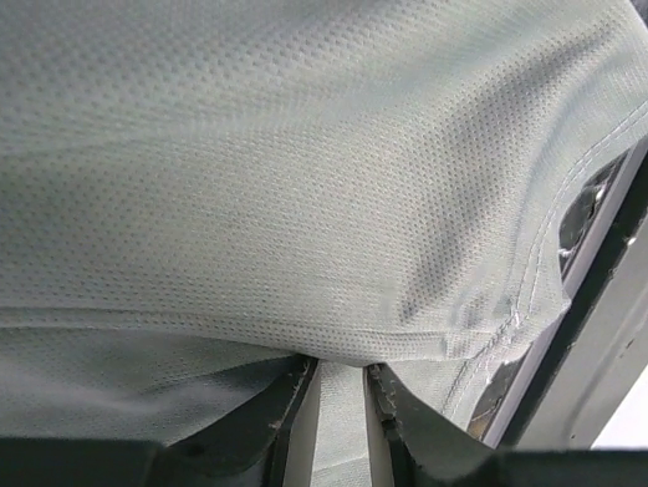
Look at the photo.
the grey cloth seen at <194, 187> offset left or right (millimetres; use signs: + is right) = -29
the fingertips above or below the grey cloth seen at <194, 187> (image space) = below
